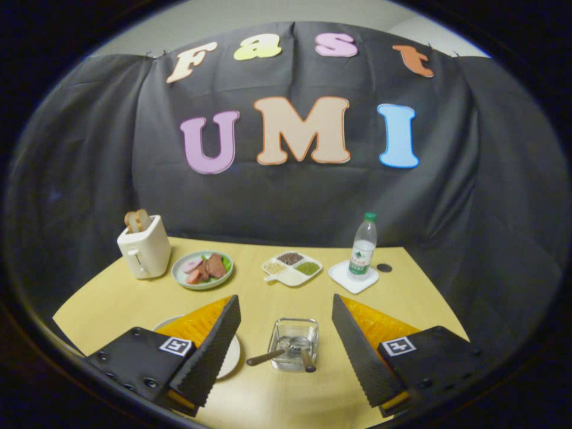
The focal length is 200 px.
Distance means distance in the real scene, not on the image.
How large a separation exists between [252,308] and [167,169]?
806mm

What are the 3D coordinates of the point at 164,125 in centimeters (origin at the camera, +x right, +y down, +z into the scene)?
(-59.7, -50.7, 72.5)

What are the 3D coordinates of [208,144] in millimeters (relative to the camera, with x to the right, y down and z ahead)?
(-333, -345, 740)

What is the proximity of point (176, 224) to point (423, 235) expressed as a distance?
1.171 meters

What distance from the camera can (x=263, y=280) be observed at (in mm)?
552

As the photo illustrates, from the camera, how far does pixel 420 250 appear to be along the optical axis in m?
0.691

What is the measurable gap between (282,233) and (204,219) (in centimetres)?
38.0

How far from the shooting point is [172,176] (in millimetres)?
810

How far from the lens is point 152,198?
2.860ft

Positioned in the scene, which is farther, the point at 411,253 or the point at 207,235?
the point at 207,235

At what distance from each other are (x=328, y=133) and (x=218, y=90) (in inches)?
20.93

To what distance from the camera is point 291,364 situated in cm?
25.1

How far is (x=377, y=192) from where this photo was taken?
0.685 meters

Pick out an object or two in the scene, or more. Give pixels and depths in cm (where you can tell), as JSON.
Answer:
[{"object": "white divided dish", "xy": [292, 269], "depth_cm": 58.3}, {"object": "white plate", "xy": [230, 356], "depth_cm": 27.5}, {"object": "white toaster", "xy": [145, 246], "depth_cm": 47.9}, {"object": "wire cutlery holder", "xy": [295, 342]}, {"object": "water bottle", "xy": [363, 244]}]

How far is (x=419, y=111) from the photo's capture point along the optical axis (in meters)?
0.524

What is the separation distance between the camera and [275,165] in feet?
2.391

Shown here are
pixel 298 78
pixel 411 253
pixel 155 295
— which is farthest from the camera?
pixel 411 253

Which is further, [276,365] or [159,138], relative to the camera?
[159,138]
